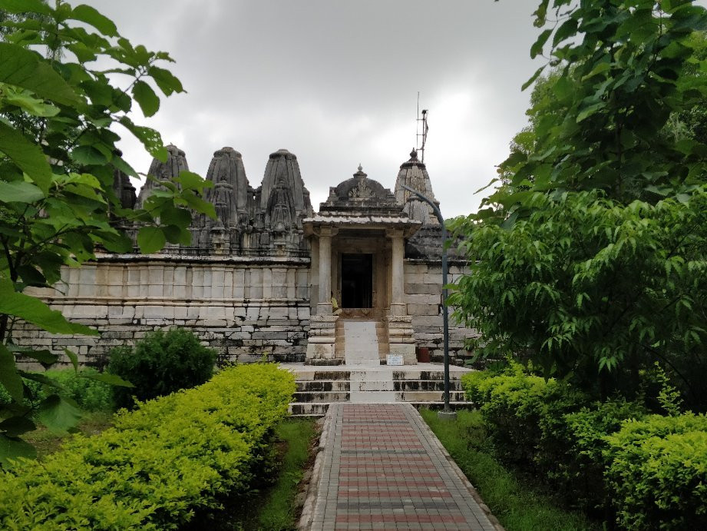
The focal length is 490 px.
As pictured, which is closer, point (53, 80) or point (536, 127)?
point (53, 80)

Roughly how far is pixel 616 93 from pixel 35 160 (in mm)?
3974

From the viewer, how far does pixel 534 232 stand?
4.66 m

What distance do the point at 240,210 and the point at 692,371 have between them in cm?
2749

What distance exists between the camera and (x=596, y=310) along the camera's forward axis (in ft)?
15.0

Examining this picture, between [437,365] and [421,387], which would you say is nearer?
[421,387]

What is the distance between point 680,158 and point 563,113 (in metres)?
1.02

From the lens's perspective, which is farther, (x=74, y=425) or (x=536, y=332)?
(x=536, y=332)

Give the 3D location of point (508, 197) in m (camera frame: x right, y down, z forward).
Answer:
(1.34, -0.59, 4.22)

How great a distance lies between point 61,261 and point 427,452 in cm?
591

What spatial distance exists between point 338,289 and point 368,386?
572 centimetres

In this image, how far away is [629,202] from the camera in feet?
15.1

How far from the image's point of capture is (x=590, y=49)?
3.70m

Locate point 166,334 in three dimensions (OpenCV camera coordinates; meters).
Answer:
(-4.02, 1.48, 10.51)

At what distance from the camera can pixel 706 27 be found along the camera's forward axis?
10.3 feet

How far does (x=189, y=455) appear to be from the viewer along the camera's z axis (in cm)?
405

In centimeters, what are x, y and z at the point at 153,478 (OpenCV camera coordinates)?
(-135, 144, 332)

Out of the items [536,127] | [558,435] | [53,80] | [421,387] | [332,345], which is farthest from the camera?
[332,345]

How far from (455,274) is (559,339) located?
37.1ft

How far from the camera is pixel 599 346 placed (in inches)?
171

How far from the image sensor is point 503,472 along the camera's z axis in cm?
612

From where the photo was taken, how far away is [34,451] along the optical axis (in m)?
1.33

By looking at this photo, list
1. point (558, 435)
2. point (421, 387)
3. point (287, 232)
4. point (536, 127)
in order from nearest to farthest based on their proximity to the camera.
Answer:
1. point (536, 127)
2. point (558, 435)
3. point (421, 387)
4. point (287, 232)
